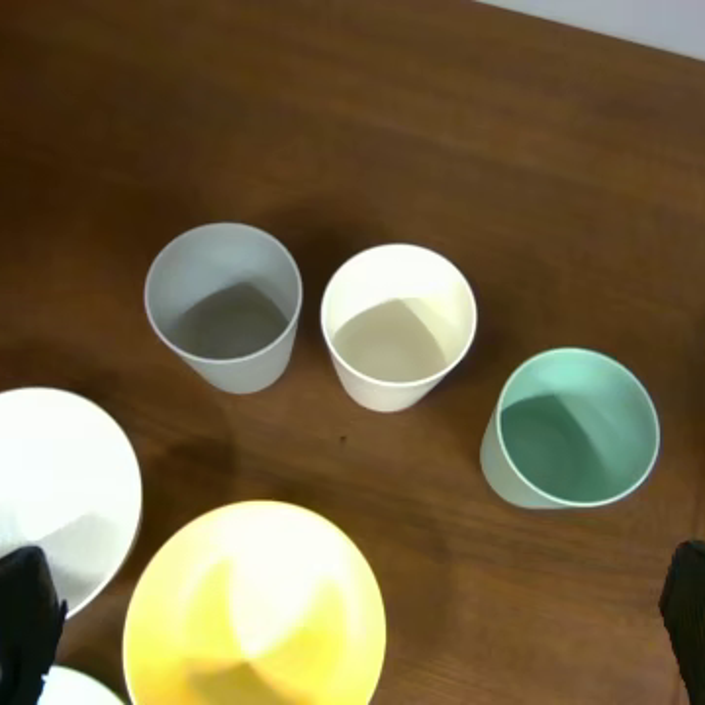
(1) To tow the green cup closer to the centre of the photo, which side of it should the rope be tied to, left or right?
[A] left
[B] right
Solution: A
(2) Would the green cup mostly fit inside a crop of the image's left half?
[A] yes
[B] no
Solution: B
